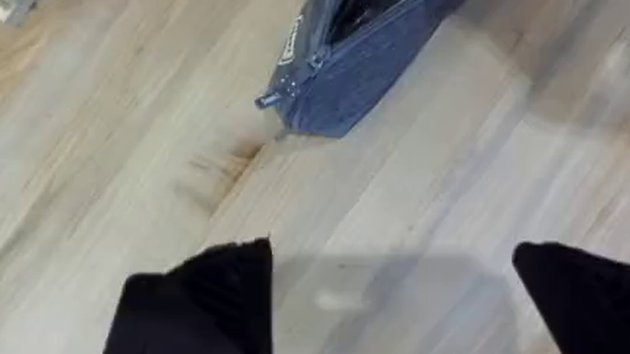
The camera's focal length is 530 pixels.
[request] Based on this photo, what's the distance between point [9, 318] and point [607, 69]?
A: 12 centimetres
B: 114 centimetres
C: 54 centimetres
D: 25 centimetres
[reply] C
[request] Please estimate how far point [417, 84] lies from point [326, 271].
A: 9 centimetres
B: 17 centimetres
[reply] B
[request] Estimate how far point [255, 49] lies from point [420, 247] in the physical scene.
A: 12 centimetres
B: 22 centimetres
[reply] B
[request] Depth to point [417, 84], please.
A: 92 centimetres
B: 377 centimetres
C: 186 centimetres
D: 46 centimetres
[reply] D
[request] How far off is point [82, 280] from whoever took this picture?
A: 67 centimetres
B: 44 centimetres
C: 18 centimetres
D: 28 centimetres
[reply] B
[request] Is the gap between the camera and point [420, 247] smaller than 80 centimetres?
A: Yes
B: No
[reply] A
